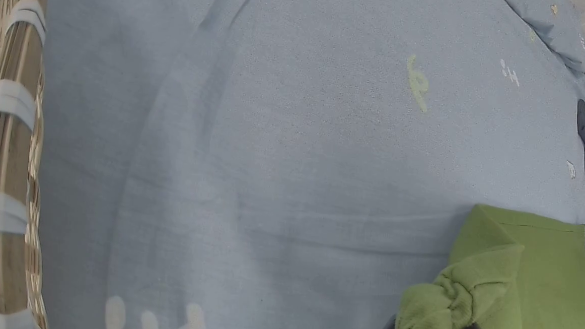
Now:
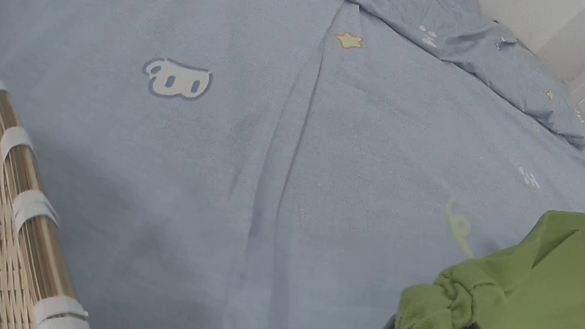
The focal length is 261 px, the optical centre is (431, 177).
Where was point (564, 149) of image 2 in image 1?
[558, 68]
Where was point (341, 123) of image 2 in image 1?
out of view
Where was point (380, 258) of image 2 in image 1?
[326, 80]
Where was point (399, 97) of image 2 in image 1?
out of view
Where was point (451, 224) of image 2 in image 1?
[410, 76]
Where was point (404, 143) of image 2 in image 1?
out of view
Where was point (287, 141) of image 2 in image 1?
out of view
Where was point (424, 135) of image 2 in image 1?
out of view
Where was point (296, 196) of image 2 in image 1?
[255, 13]
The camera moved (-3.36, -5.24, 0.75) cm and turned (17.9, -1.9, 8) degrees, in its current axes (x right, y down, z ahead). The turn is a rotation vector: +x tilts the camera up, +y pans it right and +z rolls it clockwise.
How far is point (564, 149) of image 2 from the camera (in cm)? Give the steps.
Match in image 1: (558, 68)
Lens distortion: too large to triangulate
Estimated depth ≈ 62.6 cm
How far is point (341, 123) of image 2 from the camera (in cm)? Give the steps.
Match in image 1: out of view, so can't triangulate
Estimated depth ≈ 19.9 cm
